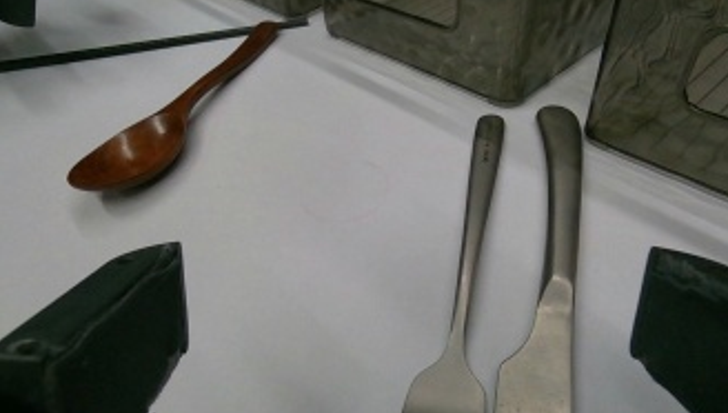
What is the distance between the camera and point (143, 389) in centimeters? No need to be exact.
7 centimeters
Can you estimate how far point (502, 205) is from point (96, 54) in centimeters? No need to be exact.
31 centimeters
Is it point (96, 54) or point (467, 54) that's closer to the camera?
Point (467, 54)
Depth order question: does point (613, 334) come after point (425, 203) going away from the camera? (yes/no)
No
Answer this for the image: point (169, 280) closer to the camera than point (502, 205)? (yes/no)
Yes
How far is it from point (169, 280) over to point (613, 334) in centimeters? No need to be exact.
13 centimeters
